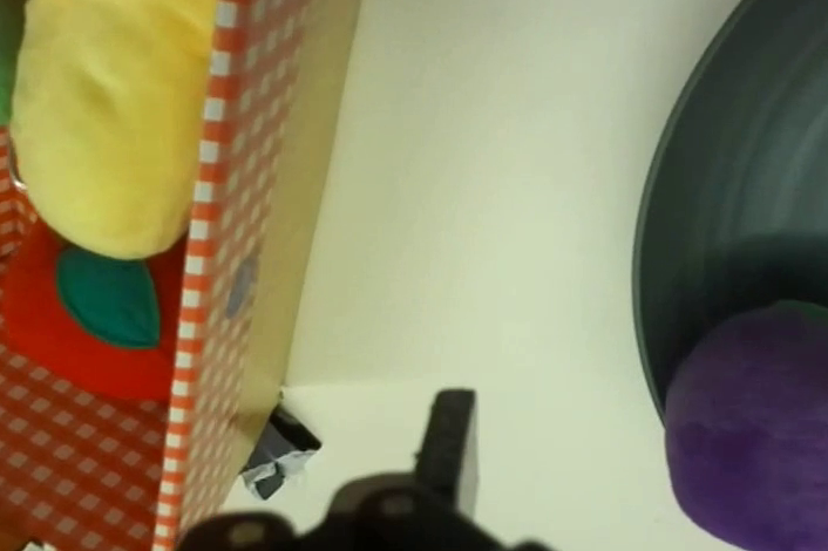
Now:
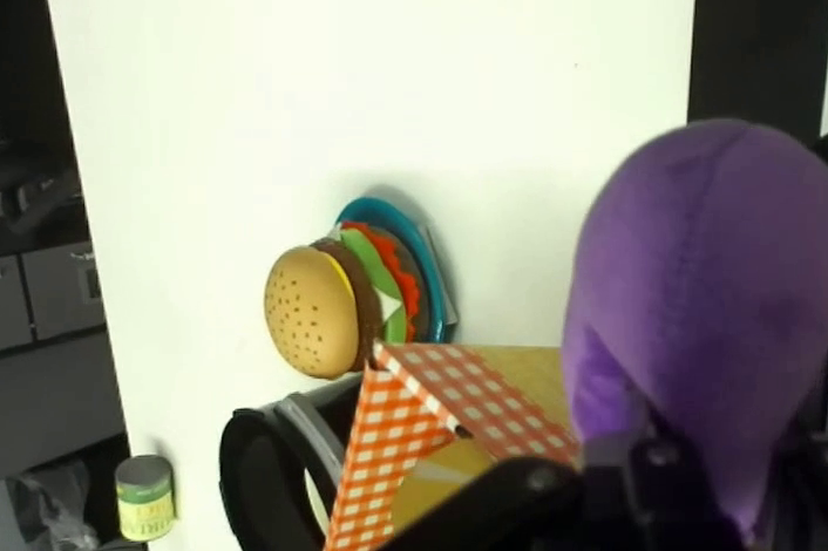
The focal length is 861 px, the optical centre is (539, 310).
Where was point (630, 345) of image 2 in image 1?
moved
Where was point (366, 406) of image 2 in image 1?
out of view
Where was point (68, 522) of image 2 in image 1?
out of view
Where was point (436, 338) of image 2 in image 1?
out of view
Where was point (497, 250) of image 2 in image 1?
out of view
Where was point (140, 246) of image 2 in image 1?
out of view
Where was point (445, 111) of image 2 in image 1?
out of view
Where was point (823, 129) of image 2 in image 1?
out of view
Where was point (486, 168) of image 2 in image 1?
out of view
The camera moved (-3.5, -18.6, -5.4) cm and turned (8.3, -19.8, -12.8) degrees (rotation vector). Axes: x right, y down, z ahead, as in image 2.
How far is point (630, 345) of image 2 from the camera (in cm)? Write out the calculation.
In image 1: it moved, so can't triangulate
Estimated depth ≈ 14.9 cm
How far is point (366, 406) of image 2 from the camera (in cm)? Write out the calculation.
In image 1: out of view, so can't triangulate
Estimated depth ≈ 31.2 cm
